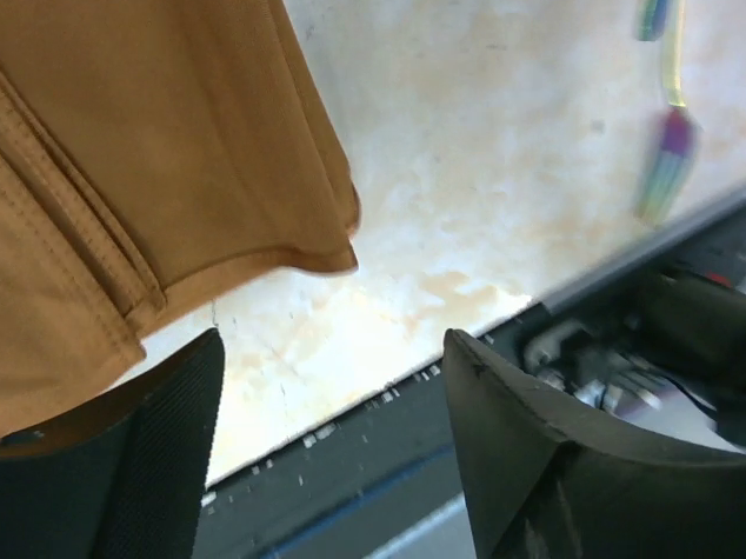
**Question:** Relative to the hand, does the cloth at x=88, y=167 fall on the left or right?
**Answer:** left

**Question:** In the direction the gripper is pointing, how far off is the cloth? (Unit: cm) Leave out the unit.
**Answer:** 4.6

